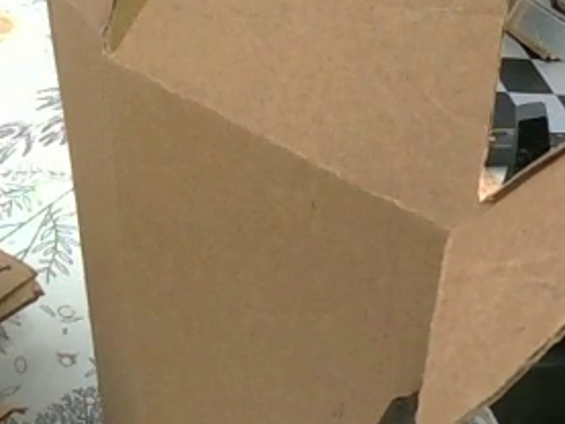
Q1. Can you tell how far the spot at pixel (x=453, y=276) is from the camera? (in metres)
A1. 0.119 metres

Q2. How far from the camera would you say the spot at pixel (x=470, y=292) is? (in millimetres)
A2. 116 millimetres

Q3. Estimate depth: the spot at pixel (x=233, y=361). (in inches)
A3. 6.8 inches

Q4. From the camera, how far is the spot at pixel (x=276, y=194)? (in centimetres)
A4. 14.9 centimetres

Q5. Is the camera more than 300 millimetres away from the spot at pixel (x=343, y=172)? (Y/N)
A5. N

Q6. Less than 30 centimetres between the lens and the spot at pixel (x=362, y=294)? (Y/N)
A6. Y

